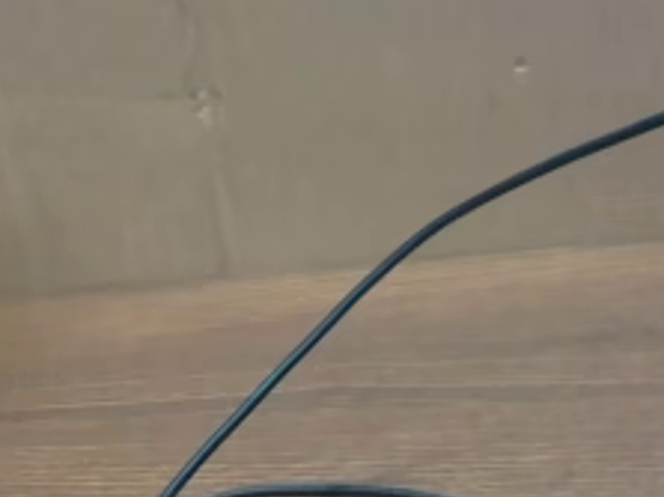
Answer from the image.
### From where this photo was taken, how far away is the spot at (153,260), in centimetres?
65.5 cm

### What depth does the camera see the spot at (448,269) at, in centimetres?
61.2 cm

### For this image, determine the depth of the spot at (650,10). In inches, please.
22.3 in

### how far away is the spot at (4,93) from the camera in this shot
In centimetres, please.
62.5 cm

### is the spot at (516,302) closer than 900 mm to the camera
Yes

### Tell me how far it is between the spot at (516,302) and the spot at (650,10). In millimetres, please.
174 mm

